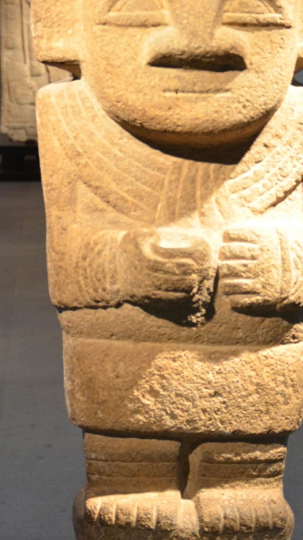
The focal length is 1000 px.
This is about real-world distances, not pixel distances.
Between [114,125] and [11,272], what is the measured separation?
15.9 feet

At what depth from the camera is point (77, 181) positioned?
7.17 ft

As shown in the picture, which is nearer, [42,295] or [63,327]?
[63,327]

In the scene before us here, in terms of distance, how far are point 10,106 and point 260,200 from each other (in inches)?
383

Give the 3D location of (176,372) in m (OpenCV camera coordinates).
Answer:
(0.05, 0.22, 2.18)

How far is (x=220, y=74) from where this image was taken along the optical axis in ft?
6.77

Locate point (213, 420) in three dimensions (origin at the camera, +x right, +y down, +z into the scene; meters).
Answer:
(0.14, 0.33, 2.20)

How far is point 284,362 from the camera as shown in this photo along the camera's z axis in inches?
87.7

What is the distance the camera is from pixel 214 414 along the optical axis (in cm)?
220

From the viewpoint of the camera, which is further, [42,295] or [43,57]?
[42,295]

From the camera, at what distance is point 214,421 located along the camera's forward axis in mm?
2202

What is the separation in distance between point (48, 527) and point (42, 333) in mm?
2268

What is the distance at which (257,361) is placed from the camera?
7.21ft

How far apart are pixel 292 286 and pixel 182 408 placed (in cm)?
36

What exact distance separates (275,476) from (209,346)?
376 mm

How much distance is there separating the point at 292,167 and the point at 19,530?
1.69 m

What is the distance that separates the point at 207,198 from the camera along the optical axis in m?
2.15

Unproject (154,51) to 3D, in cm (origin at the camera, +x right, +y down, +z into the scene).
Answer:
(1, -44, 203)

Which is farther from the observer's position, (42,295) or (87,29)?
(42,295)

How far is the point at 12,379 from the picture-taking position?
470 centimetres

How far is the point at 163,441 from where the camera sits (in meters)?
2.24
